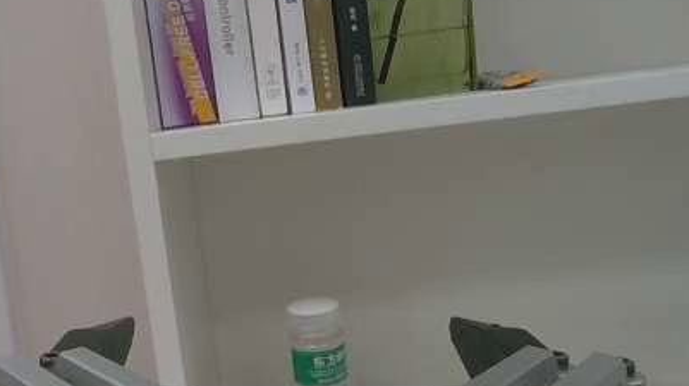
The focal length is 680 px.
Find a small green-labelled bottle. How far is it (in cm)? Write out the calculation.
Position in the image: (317, 343)
Edge pixels: (291, 345), (344, 341)
Size in the image = √((344 − 291)² + (345 − 341)²) = 53 px
Physical size ≈ 3.9 cm
Depth = focal length × physical size ÷ size in the image = 680 × 3.9 ÷ 53 = 50.0 cm
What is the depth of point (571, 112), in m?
0.69
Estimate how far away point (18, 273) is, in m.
0.71
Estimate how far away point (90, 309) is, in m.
0.72
